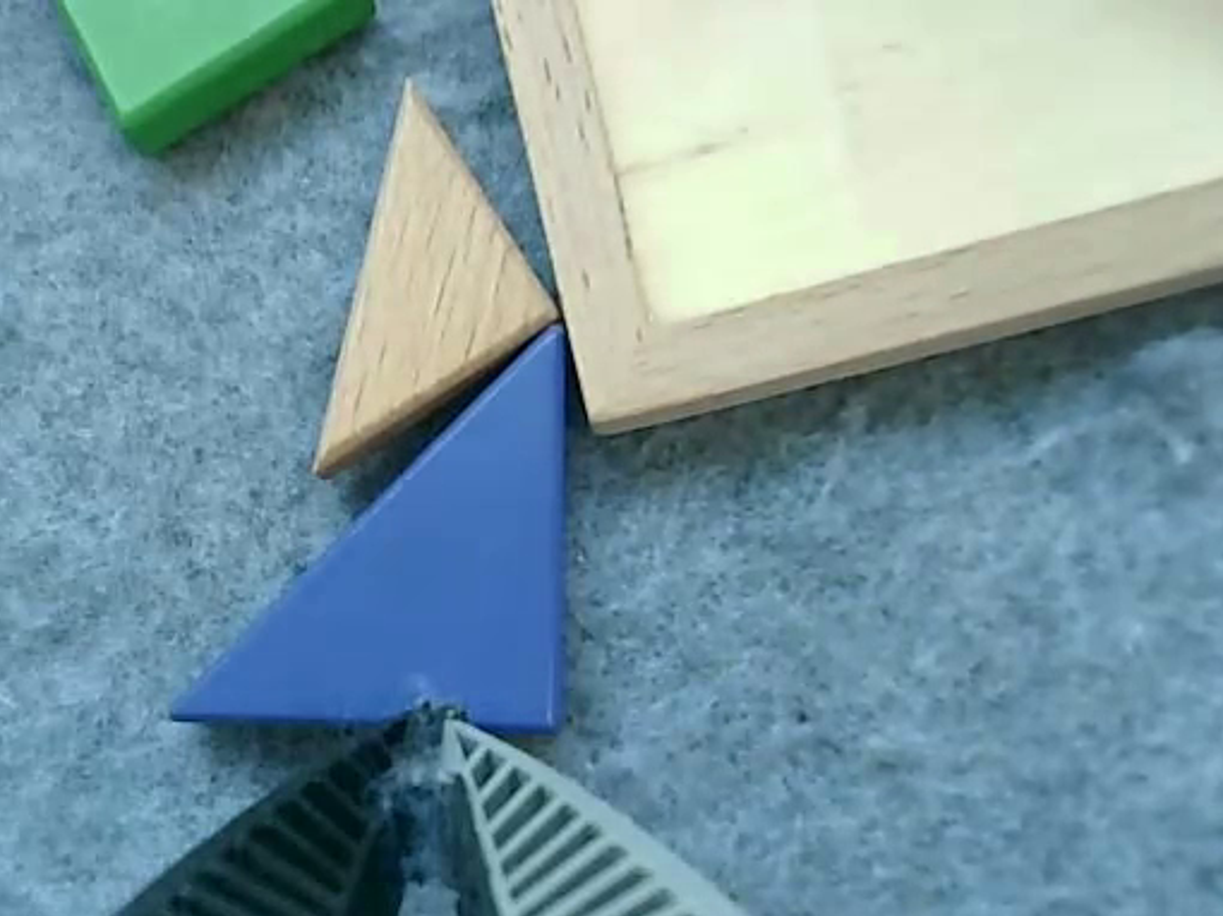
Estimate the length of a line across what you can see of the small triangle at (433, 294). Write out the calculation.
True span ≈ 2.4 cm
Opposite edges: (357, 276), (553, 323)
Span in the image = √((553 - 357)² + (323 - 276)²) = 202 px
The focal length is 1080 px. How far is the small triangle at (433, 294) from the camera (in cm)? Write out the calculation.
Depth = focal length × true span / span in the image = 1080 × 2.4 / 202 = 12.8 cm
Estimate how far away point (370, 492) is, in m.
0.13
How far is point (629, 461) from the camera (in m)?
0.13
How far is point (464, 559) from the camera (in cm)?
12.2
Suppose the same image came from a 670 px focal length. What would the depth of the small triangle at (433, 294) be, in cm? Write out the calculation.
Depth = focal length × true span / span in the image = 670 × 2.4 / 202 = 8.0 cm
